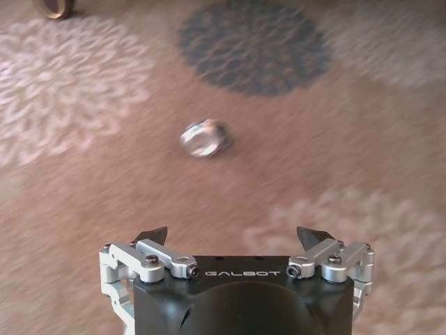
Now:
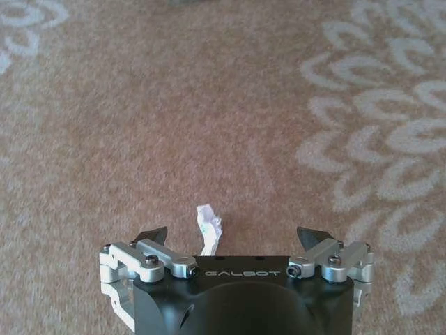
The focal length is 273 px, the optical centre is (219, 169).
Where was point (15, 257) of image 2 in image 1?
out of view
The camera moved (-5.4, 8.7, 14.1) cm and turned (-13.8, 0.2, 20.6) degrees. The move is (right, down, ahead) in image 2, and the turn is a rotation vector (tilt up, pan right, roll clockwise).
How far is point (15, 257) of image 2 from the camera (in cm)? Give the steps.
Same point in image 1: out of view, so can't triangulate
Depth by eye ~ 23.6 cm
